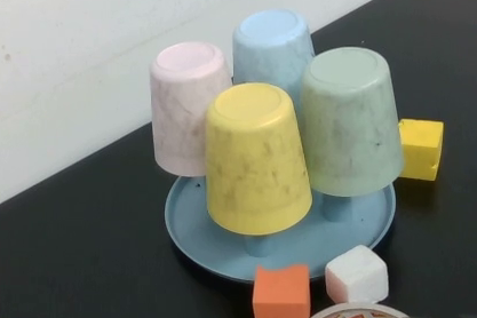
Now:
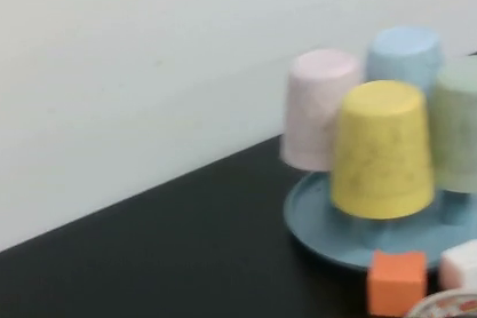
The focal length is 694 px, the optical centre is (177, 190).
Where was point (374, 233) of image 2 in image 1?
[256, 241]
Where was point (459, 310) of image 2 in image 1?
out of view
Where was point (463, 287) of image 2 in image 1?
[348, 301]
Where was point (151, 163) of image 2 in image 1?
[15, 172]
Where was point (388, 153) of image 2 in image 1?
[261, 168]
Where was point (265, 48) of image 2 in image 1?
[128, 34]
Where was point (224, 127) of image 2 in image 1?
[93, 123]
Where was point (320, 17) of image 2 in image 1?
out of view
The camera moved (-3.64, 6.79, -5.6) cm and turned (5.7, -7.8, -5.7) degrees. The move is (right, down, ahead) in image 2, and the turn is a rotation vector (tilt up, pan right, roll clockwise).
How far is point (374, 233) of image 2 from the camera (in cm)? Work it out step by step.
In image 1: (256, 241)
Lens distortion: small
With the camera's turn undone = (256, 241) rotated by (-5.7, 7.8, 5.7) degrees = (346, 326)
Disparity in y = 326 - 233 = 93 px
Pixels from centre = 326 - 190 = 136 px
Depth = (focal length * move down - pixels from centre * move ahead) / disparity = (694 * 6.79 - 136 * (-5.6)) / 93 = (4712.26 - (-761.6)) / 93 = 5473.86 / 93 = 58.9 cm
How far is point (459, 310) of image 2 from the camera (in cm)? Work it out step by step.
In image 1: out of view, so can't triangulate
Depth ≈ 51.5 cm
